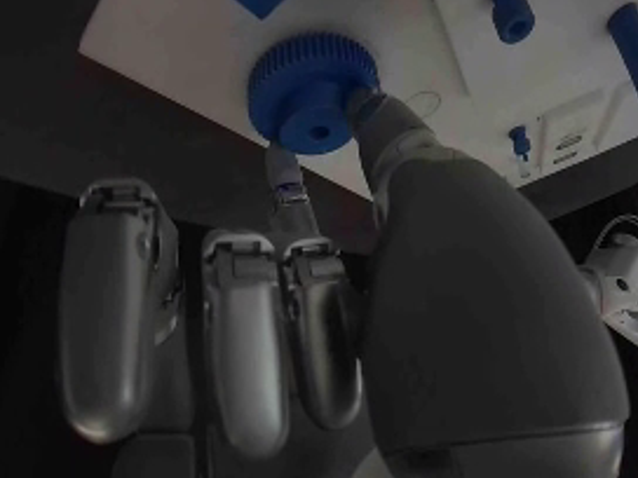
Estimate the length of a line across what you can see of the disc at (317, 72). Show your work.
Real span ~ 4.6 cm
Opposite edges: (280, 143), (339, 34)
Span in pixels = sqrt((339 - 280)**2 + (143 - 34)**2) = 124 px
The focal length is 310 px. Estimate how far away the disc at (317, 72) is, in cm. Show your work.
Depth = focal length * real span / span in pixels = 310 * 4.6 / 124 = 11.5 cm
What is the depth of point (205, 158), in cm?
17.6
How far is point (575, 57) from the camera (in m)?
0.130
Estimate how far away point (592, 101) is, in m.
0.193
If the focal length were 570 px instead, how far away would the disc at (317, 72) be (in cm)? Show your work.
Depth = focal length * real span / span in pixels = 570 * 4.6 / 124 = 21.1 cm
